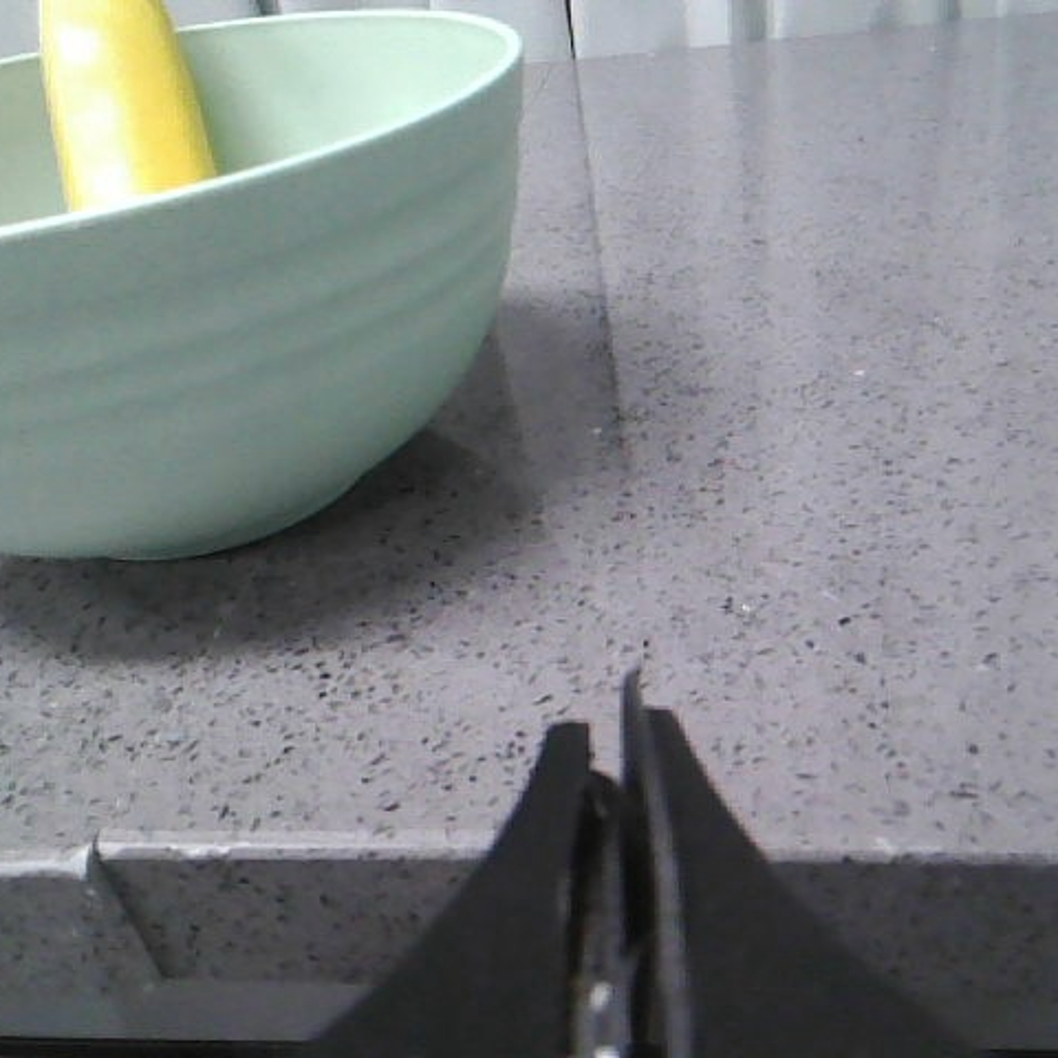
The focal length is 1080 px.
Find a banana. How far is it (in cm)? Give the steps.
Location: (120, 100)
Opposite edges: (49, 108), (192, 81)
Apparent size = √((192 − 49)² + (108 − 81)²) = 146 px
Real size ≈ 3.8 cm
Distance from the camera = focal length × real size / apparent size = 1080 × 3.8 / 146 = 28.1 cm
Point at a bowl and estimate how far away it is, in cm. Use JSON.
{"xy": [186, 331], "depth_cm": 18.4}
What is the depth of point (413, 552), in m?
0.256
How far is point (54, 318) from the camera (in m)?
0.174
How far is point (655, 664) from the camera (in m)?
0.214
